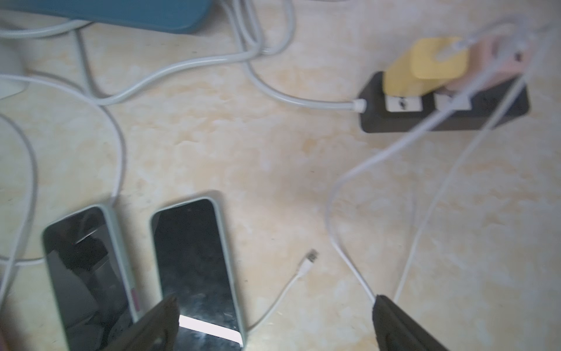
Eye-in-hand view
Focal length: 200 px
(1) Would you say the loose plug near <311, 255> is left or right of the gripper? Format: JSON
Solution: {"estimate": "right"}
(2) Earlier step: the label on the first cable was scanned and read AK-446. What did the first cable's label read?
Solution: The first cable's label read AK-446.
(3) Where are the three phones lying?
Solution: There are only two phones in view, lying side by side at the lower left.
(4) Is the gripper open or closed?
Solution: It's open.
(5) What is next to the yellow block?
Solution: A pink block is right next to the yellow one.
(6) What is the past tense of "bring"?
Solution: Brought
